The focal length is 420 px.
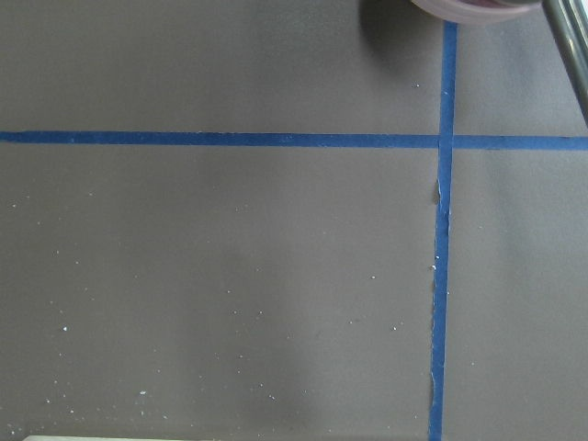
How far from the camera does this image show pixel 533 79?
31.6 centimetres

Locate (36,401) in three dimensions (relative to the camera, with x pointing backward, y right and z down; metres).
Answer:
(-0.345, -0.211, 0.149)

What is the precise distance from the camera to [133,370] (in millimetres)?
340

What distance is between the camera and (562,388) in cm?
32.6

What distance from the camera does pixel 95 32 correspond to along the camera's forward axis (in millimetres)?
328

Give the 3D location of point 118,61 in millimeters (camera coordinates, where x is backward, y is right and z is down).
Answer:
(-328, -137, -122)

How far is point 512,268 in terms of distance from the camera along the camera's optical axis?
323mm

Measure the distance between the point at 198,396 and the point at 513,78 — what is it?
1.130 feet

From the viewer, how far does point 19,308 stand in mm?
342

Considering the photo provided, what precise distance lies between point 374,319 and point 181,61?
249mm

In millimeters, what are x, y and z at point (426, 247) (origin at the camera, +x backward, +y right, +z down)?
(-325, 101, 22)

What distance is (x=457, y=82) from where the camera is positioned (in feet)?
1.045

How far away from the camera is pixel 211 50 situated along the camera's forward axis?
1.066 ft

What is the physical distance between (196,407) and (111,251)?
142mm

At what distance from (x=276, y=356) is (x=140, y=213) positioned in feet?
0.510

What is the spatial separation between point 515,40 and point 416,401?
0.284 metres

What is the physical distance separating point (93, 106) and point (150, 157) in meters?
0.060

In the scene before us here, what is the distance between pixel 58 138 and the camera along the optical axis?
1.093ft
